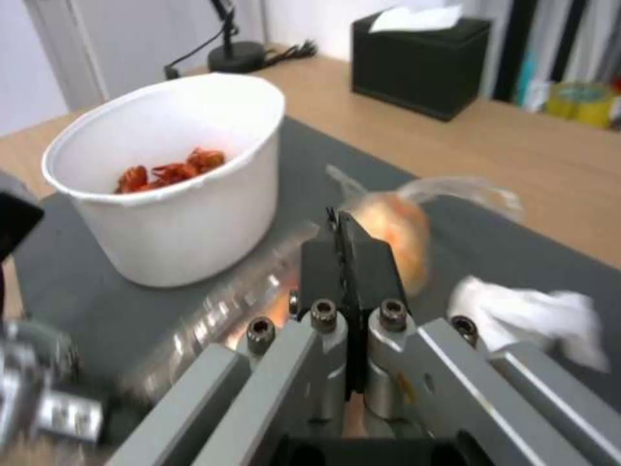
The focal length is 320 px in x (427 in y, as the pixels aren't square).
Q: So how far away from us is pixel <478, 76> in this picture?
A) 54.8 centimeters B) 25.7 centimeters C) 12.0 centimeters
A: A)
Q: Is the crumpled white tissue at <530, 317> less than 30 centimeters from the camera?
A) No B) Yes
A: B)
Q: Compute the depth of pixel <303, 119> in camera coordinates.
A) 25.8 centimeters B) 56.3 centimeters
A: B)
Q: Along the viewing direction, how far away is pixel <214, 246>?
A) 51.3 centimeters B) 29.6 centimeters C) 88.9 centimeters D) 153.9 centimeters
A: B)
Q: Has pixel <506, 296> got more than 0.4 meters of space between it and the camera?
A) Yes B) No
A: B)
